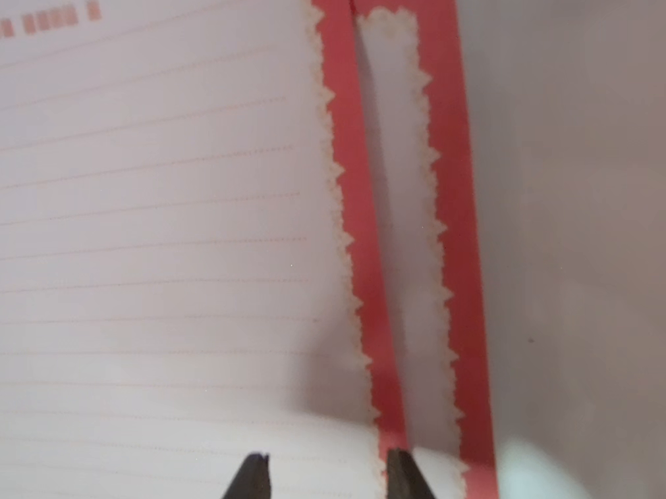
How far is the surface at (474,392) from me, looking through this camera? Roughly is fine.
11 centimetres
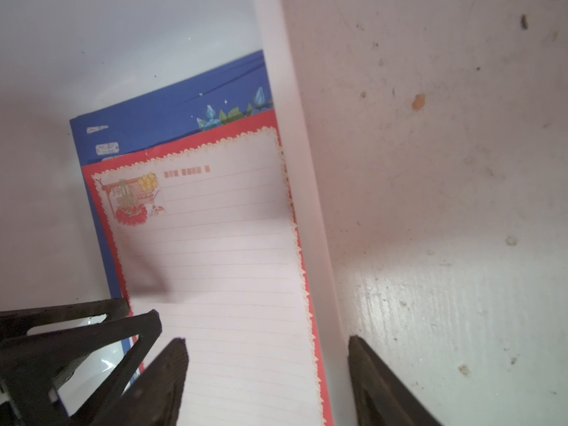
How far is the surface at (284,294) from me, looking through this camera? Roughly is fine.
16 centimetres
